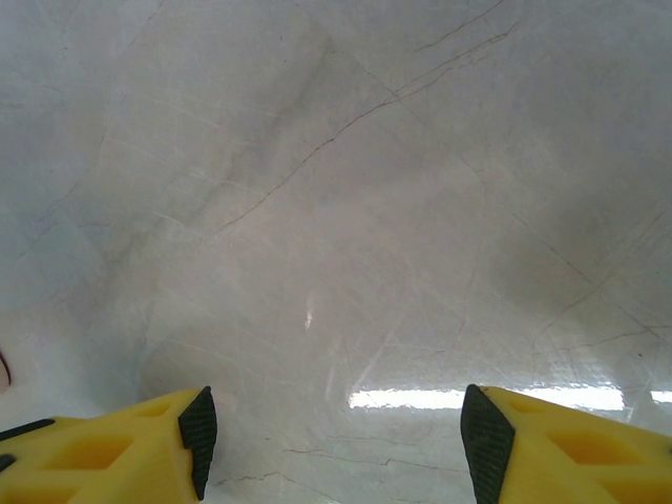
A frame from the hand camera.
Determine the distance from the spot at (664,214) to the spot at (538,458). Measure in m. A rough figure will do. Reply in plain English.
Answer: In the real scene, the spot at (664,214) and the spot at (538,458) are separated by 0.06m, point to point.
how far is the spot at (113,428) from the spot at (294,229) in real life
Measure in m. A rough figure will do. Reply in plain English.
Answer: The spot at (294,229) and the spot at (113,428) are 0.08m apart.
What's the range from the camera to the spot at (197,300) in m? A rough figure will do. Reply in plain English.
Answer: In camera coordinates, the spot at (197,300) has a depth of 0.18m.
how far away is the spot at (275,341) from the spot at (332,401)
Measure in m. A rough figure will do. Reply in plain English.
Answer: The direct distance between the spot at (332,401) and the spot at (275,341) works out to 0.03m.
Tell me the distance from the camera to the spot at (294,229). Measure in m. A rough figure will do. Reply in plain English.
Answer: The z-distance from the camera to the spot at (294,229) is 0.14m.
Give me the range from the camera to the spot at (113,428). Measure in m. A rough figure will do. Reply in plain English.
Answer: From where the picture was taken, the spot at (113,428) is about 0.07m away.
